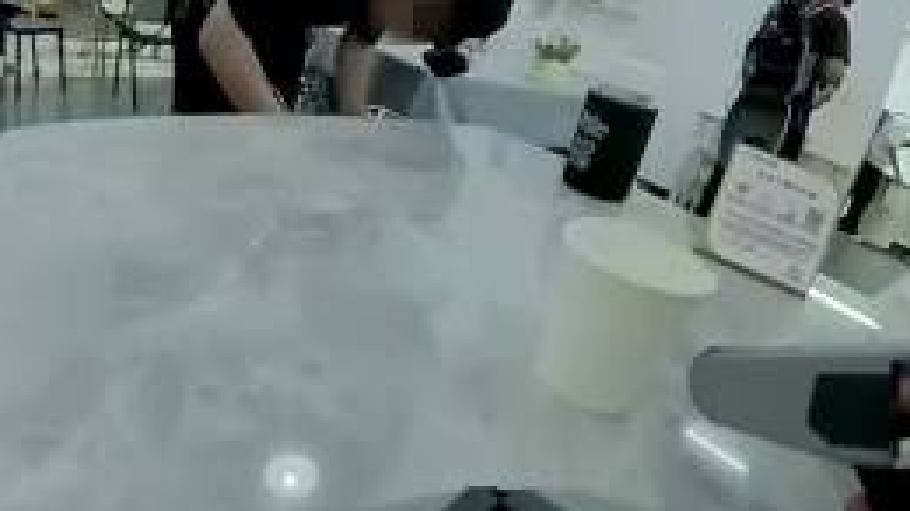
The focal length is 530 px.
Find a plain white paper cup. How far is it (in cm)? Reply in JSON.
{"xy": [624, 292], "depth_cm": 20.7}
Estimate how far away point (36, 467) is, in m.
0.127
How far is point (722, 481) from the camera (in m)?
0.212
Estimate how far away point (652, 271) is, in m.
0.222
